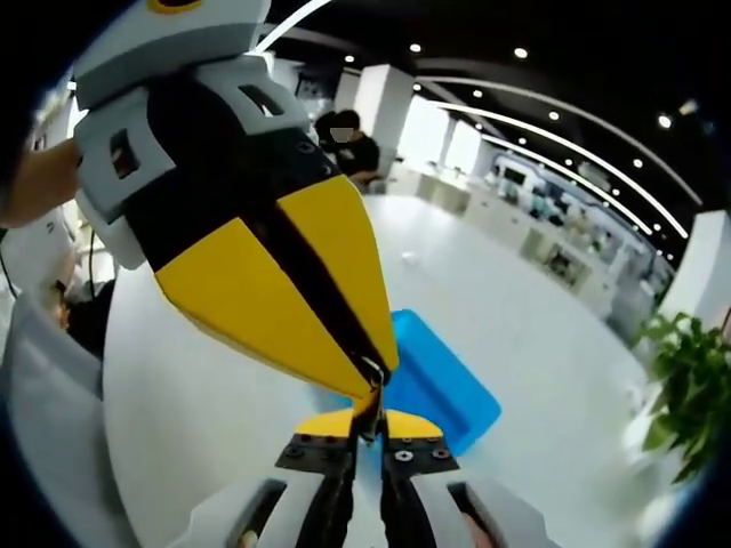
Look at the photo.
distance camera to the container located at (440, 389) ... 0.267 meters
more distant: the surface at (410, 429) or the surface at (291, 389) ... The surface at (291, 389)
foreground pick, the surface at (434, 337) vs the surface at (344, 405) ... The surface at (344, 405)
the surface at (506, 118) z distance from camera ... 3.182 meters
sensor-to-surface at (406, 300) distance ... 0.412 meters
